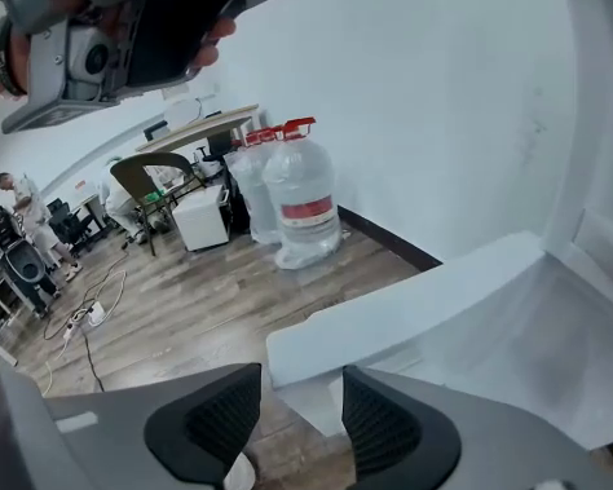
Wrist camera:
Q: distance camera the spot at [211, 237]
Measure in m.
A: 1.014 meters
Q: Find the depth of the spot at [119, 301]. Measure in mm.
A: 825 millimeters
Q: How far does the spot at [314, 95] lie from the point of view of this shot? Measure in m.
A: 0.827 meters
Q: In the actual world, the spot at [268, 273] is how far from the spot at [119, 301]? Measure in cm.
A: 93.9 centimeters
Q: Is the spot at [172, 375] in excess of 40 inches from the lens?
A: no
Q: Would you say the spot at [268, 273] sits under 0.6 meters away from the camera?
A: no
